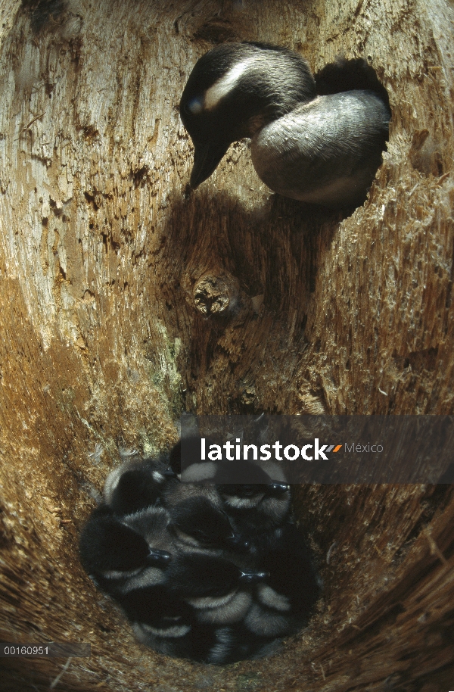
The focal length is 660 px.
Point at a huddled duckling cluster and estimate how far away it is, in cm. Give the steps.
Pixel: (200, 559)
Endpoints: (103, 504), (307, 615)
Span in the image = sqrt((307 - 103)^2 + (615 - 504)^2) = 232 px
Real span ≈ 14.3 cm
Depth = focal length * real span / span in the image = 660 * 14.3 / 232 = 40.7 cm
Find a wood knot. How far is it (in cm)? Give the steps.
Pixel: (215, 294)
Endpoints: (194, 305), (237, 283)
Span in the image = sqrt((237 - 194)^2 + (305 - 283)^2) = 48 px
Real span ≈ 3.0 cm
Depth = focal length * real span / span in the image = 660 * 3.0 / 48 = 41.2 cm
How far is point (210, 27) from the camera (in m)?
0.46
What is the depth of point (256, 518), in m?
0.41
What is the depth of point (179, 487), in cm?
41.6
